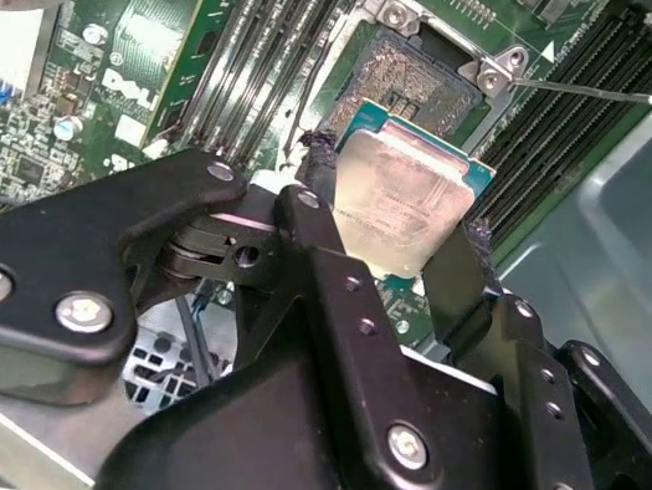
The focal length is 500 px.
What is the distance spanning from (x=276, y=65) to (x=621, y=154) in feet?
0.506

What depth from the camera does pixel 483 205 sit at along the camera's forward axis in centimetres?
23.0

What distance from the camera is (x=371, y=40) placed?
19.1 centimetres

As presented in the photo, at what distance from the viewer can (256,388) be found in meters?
0.067

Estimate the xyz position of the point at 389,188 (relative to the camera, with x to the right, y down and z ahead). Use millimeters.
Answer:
(18, -16, 142)

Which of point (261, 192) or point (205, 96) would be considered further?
point (205, 96)

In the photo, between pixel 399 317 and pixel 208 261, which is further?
pixel 399 317

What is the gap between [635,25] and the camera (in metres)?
0.176

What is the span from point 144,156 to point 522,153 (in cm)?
17.0

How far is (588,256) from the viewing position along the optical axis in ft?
0.654

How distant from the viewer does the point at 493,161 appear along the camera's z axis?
0.708 ft

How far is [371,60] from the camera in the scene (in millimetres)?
195

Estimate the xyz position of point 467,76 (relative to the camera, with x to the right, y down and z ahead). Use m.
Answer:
(0.057, -0.068, 0.196)

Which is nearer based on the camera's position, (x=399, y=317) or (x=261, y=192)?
(x=261, y=192)

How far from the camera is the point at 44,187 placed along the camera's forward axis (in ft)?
0.799

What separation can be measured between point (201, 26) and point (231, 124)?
4.9 cm

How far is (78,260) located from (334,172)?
7.6cm
